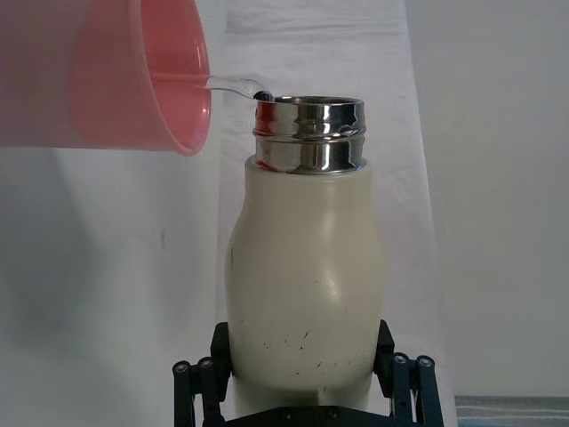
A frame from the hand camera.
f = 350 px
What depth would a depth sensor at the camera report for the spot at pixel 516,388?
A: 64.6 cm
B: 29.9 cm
A
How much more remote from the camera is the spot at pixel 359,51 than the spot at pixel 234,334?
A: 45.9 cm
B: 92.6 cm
A
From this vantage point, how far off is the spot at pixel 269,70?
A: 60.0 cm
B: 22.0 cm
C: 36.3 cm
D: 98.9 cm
A
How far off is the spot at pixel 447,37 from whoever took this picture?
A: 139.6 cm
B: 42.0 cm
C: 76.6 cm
C
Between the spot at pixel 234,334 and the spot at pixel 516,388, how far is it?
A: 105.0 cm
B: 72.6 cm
B
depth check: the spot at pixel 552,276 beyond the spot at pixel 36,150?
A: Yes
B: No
A
